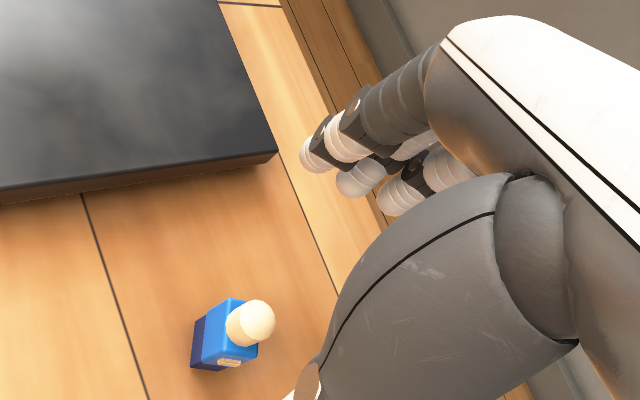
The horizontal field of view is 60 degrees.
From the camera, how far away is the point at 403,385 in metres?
0.11

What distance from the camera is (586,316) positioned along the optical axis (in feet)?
0.29

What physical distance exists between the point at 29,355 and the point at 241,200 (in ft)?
0.46

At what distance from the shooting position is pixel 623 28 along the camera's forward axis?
4.114 ft

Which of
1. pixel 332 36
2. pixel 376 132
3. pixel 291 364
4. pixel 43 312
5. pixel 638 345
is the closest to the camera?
pixel 638 345

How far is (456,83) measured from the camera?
0.466 ft

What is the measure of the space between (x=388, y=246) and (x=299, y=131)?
28.0 centimetres

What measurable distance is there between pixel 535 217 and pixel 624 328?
24mm

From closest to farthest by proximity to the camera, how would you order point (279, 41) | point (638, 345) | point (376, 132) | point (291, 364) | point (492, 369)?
1. point (638, 345)
2. point (492, 369)
3. point (376, 132)
4. point (291, 364)
5. point (279, 41)

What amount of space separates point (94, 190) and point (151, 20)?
0.342ft

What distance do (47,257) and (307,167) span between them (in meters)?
0.13

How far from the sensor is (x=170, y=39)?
320 mm

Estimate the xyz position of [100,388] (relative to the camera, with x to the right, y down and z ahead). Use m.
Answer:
(-0.099, 0.085, 0.251)

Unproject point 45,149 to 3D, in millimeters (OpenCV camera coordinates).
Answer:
(-124, -23, 253)

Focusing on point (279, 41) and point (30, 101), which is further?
point (279, 41)

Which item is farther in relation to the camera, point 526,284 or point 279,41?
point 279,41

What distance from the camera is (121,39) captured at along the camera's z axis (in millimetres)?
301

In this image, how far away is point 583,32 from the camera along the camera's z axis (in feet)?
4.33

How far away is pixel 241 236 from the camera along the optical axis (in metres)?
0.33

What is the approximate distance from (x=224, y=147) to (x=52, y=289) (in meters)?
0.11

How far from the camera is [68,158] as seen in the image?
0.26m

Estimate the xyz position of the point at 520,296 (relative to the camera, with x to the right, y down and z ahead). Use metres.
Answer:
(0.035, 0.017, 0.099)

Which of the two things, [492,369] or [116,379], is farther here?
[116,379]
